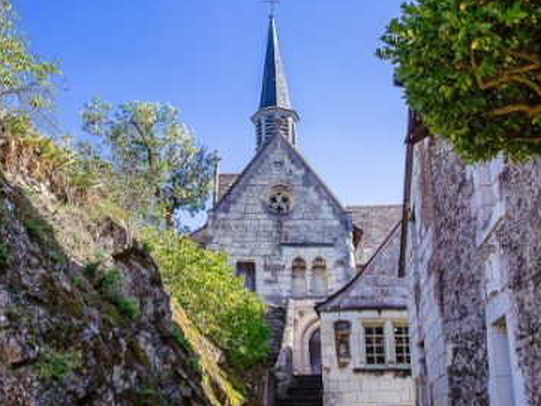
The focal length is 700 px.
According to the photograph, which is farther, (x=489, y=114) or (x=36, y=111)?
(x=36, y=111)

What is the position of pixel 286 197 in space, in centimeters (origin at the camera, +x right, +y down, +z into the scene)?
(69, -25, 2896)

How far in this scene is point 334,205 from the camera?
94.8 feet

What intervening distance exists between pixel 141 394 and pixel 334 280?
67.7 ft

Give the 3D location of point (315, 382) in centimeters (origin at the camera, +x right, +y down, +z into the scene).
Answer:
(127, 509, 1987)

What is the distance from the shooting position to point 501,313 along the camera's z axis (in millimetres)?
7538

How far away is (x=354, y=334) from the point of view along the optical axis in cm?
1639

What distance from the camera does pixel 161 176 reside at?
2656 cm

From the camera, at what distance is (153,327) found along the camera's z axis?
10.1m

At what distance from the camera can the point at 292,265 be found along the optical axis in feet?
91.6

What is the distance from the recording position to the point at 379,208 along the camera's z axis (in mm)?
33838

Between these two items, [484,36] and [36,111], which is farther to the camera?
[36,111]

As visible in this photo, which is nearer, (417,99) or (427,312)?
(417,99)

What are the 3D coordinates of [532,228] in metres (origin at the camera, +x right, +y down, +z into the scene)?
(2.46, 0.24, 6.53)

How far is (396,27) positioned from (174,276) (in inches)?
432

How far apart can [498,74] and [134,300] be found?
6.09 m

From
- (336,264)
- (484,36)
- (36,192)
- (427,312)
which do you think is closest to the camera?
(484,36)

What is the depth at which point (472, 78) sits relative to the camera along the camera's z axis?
4.66m

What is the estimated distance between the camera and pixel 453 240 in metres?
9.69

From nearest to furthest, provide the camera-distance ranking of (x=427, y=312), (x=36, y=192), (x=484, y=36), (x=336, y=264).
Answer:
(x=484, y=36), (x=36, y=192), (x=427, y=312), (x=336, y=264)

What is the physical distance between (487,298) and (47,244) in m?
4.97

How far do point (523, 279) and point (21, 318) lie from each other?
4653 millimetres

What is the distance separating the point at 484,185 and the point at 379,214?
25.2m
